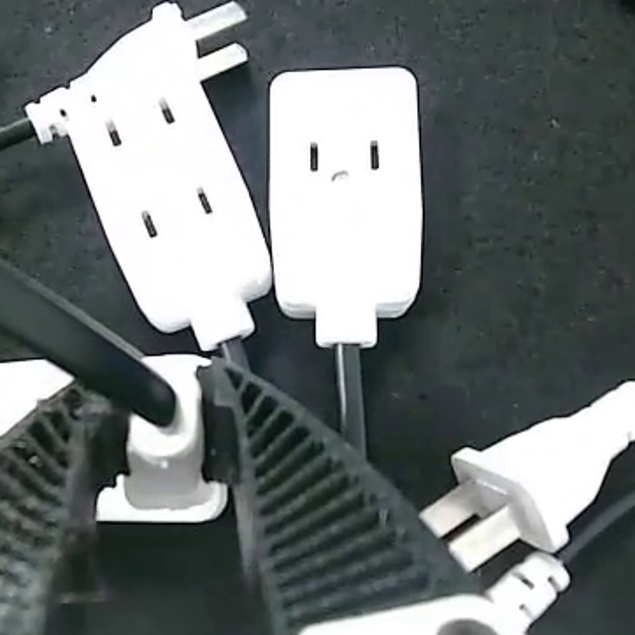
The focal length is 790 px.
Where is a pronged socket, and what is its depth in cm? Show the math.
Position in the image: (162, 197)
Endpoints: (132, 30), (164, 332)
Size in the image = sqrt((164 - 132)^2 + (332 - 30)^2) = 304 px
Physical size: about 6.6 cm
Distance from the camera = focal length * physical size / size in the image = 790 * 6.6 / 304 = 17.2 cm
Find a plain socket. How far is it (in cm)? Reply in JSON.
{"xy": [344, 190], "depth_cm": 15.5}
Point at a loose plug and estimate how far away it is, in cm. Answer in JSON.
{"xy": [537, 479], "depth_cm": 13.4}
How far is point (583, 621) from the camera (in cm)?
14.2
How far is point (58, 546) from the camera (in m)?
0.09
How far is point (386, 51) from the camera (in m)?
0.18
